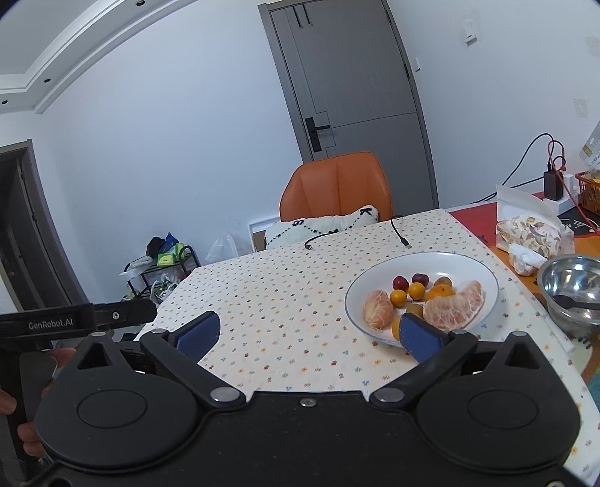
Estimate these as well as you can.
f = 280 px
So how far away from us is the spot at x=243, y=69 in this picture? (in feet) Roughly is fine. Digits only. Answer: 5
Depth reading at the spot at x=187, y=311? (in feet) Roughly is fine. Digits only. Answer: 2
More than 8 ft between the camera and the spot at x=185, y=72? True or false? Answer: False
